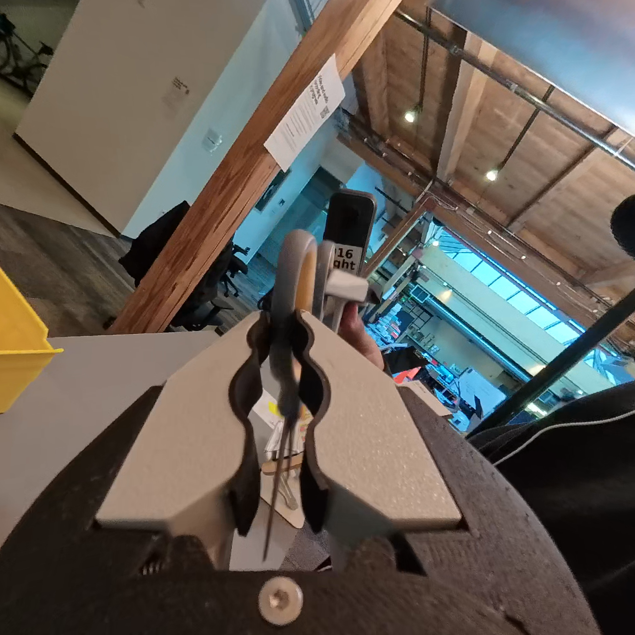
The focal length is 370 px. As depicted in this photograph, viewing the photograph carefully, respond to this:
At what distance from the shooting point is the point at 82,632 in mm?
40

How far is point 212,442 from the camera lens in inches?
2.94

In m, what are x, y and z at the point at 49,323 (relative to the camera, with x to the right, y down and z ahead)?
(-1.578, 0.050, 2.004)

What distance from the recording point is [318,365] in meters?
0.103

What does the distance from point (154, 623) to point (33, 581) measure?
0.074 ft

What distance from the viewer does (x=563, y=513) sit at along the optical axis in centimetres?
28.6

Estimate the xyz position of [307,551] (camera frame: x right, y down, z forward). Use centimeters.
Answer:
(-4.2, 77.5, 112.8)

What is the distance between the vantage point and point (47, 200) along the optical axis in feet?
11.411

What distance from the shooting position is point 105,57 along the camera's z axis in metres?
4.076

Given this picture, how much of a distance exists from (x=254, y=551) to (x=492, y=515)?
830 mm

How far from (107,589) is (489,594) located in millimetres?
57

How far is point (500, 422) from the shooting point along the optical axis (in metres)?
1.131

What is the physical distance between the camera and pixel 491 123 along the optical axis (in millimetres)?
4372

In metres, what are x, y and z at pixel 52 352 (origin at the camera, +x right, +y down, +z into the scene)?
(-0.276, 0.039, 0.352)

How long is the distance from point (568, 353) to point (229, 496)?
49.59 inches

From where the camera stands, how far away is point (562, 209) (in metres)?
4.775
